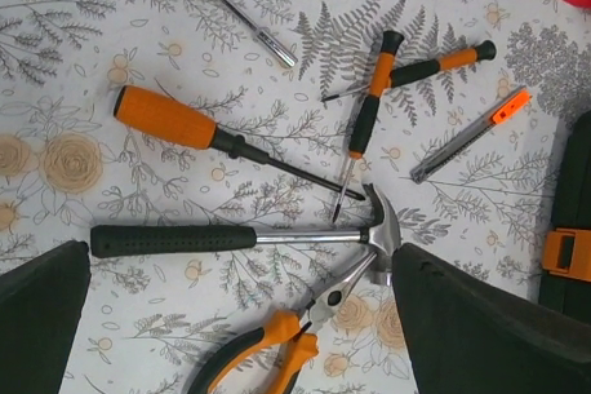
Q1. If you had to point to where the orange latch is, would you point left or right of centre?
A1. Right.

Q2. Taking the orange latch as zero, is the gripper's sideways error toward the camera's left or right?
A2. Left.

